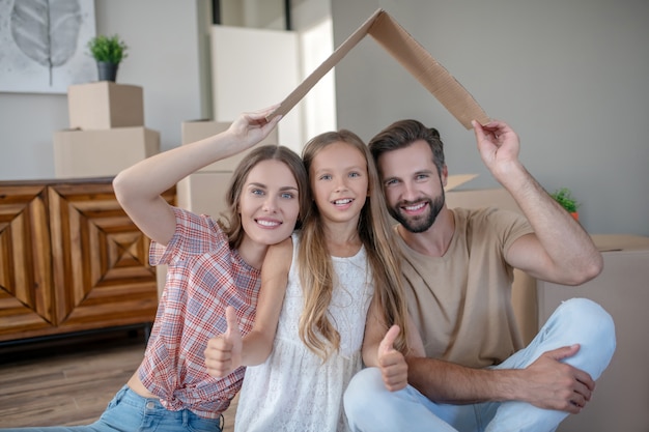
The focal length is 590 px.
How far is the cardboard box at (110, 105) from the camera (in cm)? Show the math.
Edge pixels: (68, 107), (143, 102)
True size ≈ 35.3 cm
Size in pixels = √((143 − 68)² + (107 − 102)²) = 75 px
Depth = focal length × true size / size in pixels = 590 × 35.3 / 75 = 277.7 cm
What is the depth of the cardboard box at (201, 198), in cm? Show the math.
Edge pixels: (176, 186), (228, 186)
True size ≈ 21.4 cm
Size in pixels = 228 − 176 = 52 px
Depth = focal length × true size / size in pixels = 590 × 21.4 / 52 = 242.8 cm
